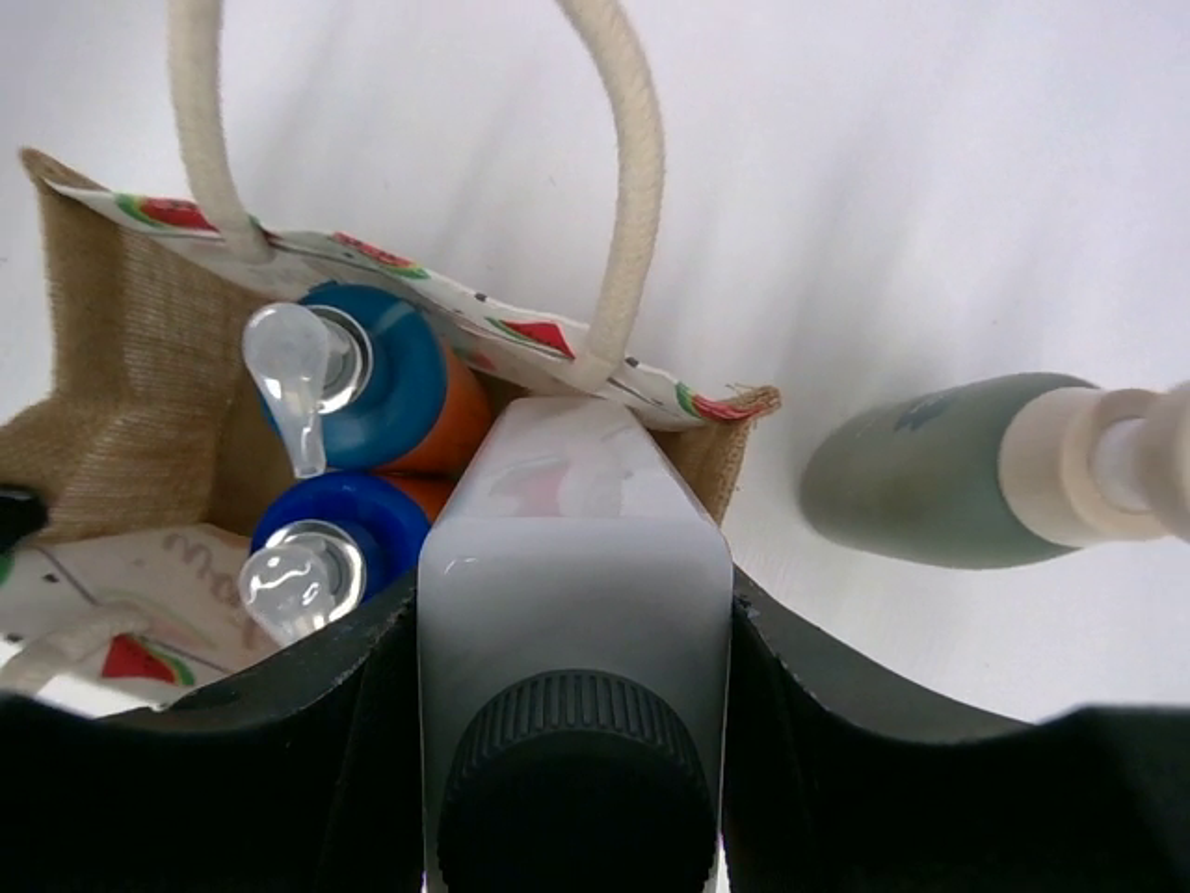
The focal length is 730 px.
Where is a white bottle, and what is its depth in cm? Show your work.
Location: (577, 568)
Edges: (419, 645), (727, 645)
Apparent size = 727 - 419 = 308 px
Real size ≈ 4.4 cm
Depth = focal length × real size / apparent size = 730 × 4.4 / 308 = 10.4 cm
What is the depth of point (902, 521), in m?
0.268
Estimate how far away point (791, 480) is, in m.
0.356
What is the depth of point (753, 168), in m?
0.363
